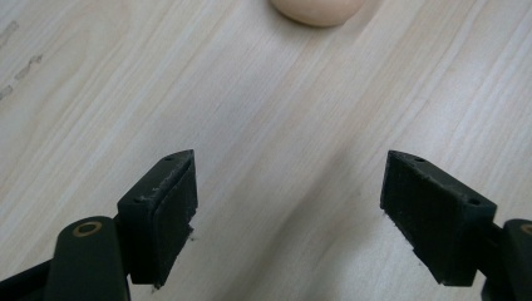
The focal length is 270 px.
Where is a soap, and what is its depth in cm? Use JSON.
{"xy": [318, 13], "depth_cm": 12.9}
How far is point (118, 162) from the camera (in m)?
0.14
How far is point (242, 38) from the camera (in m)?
0.15
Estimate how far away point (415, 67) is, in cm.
14.0
